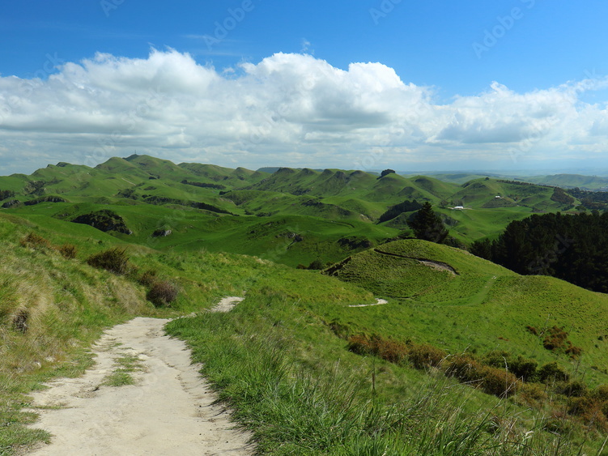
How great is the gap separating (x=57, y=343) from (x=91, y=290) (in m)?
8.14

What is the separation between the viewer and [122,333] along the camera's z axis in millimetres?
16609

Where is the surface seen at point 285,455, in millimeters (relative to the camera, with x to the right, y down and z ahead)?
(-245, 3204, 5228)

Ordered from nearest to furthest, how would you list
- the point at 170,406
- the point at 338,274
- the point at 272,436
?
the point at 272,436 < the point at 170,406 < the point at 338,274

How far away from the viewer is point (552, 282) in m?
50.7

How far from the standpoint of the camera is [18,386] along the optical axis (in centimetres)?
801

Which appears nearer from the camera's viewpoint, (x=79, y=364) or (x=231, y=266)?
(x=79, y=364)

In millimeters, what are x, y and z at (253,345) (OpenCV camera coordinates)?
(-1427, 3441, 10935)

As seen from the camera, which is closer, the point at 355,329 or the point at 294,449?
the point at 294,449

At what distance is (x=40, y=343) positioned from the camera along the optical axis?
11181 mm

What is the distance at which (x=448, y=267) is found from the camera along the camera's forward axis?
191 feet

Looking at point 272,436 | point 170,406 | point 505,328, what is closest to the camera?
point 272,436

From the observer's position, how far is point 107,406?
789 centimetres

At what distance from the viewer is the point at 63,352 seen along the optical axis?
1192 cm

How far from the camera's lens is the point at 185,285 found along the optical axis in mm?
27338

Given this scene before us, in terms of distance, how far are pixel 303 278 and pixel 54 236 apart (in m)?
23.4

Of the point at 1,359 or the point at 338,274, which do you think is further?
the point at 338,274

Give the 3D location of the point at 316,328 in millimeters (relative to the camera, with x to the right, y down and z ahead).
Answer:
(829, 6312, 23125)

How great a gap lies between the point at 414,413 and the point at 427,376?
0.61 m

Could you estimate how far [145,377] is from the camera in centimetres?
1028

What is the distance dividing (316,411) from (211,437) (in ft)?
6.23

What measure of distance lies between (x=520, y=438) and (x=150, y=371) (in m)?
9.51

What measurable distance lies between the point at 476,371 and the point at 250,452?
53.9 ft
